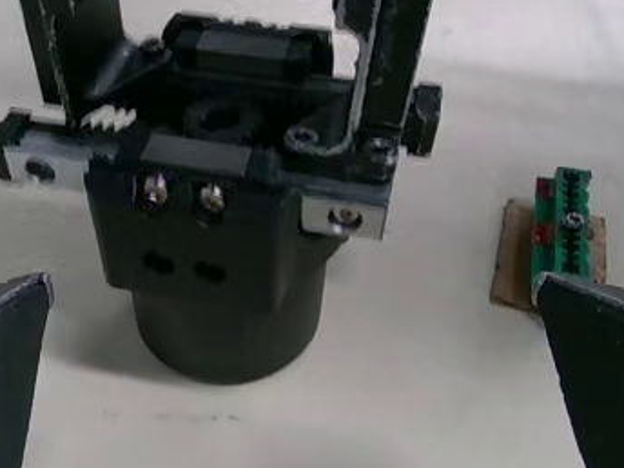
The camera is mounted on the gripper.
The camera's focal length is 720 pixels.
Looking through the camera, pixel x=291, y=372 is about 170 millimetres away.
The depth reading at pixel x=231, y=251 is 124 millimetres.
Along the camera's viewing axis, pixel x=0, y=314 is 79 millimetres out.
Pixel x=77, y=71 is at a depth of 127 millimetres.
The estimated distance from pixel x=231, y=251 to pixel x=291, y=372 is 56 millimetres.
